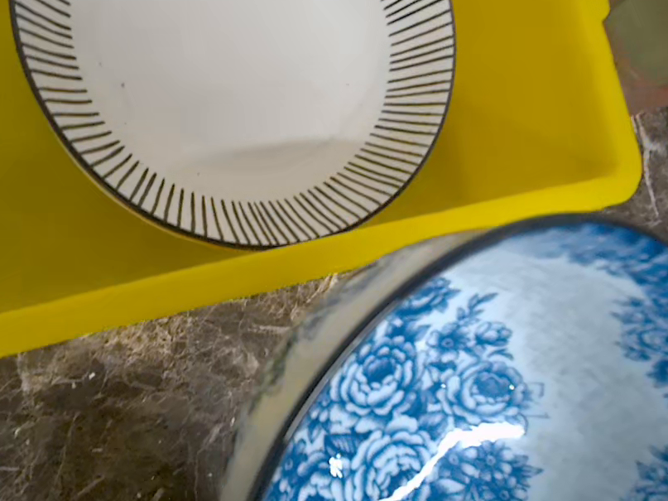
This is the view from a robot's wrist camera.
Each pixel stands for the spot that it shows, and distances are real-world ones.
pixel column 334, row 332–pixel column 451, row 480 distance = 0.08 metres
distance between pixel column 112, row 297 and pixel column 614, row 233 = 0.14 metres
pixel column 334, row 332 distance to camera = 0.09 metres
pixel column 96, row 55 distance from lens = 0.23 metres
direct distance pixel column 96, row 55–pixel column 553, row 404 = 0.22 metres
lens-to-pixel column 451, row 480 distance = 0.15 metres
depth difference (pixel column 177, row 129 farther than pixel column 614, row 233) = 0.14 metres
